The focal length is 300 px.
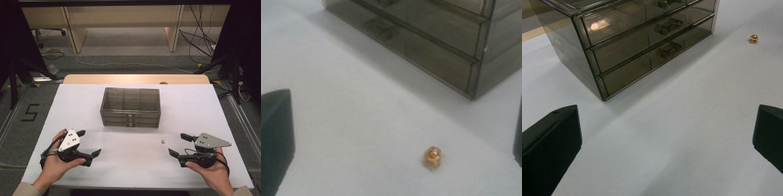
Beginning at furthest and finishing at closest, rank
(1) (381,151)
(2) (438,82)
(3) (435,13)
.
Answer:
(2) (438,82) → (3) (435,13) → (1) (381,151)

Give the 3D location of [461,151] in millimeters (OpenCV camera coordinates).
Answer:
(47, 36, 207)

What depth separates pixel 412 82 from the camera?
10.33 inches

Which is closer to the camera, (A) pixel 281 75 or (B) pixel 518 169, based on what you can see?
(B) pixel 518 169

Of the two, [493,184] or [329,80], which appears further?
[329,80]

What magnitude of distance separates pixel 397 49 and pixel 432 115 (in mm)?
87

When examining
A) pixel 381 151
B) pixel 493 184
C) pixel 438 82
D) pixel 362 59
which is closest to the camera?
pixel 493 184

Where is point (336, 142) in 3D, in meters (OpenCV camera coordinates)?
(-0.040, 0.032, 0.214)

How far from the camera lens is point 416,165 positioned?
0.654ft

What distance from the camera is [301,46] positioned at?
1.019 feet

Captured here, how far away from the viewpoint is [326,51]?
301 millimetres

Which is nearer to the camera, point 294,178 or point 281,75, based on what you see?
point 294,178

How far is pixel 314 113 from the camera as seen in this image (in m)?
0.237

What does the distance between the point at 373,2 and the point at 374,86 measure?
3.38 inches

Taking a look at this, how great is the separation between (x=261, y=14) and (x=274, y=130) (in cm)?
33.6

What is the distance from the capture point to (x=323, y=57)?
293mm

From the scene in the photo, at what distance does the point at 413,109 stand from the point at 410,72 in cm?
4.7

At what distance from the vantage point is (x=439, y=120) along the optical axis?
22.8cm

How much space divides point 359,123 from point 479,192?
0.096m

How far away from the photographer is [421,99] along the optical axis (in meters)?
0.245

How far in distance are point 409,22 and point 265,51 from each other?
15.5cm

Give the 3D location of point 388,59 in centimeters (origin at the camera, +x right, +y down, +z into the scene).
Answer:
(-0.3, -3.7, 28.8)

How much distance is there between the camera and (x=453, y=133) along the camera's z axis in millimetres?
219
